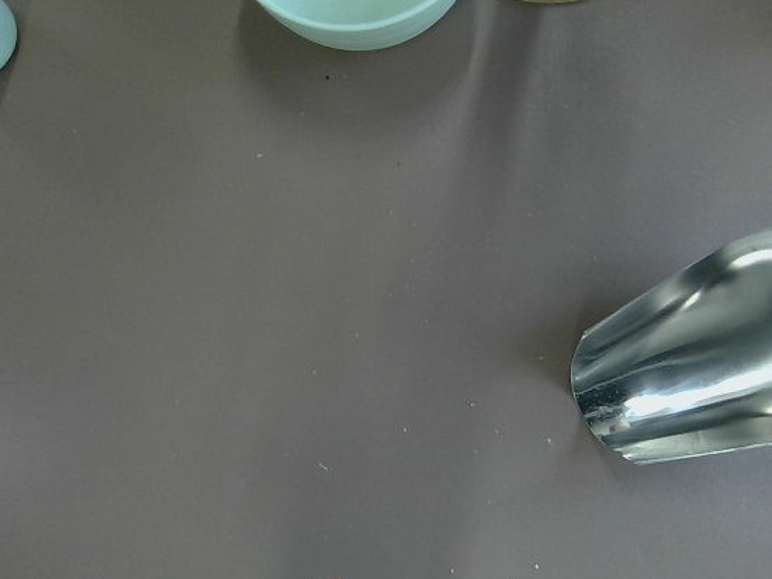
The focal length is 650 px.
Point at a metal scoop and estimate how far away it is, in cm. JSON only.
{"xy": [767, 345], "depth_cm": 30.6}
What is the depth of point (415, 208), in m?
0.353
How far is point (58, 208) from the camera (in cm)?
36.4
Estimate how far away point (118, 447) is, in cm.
34.7
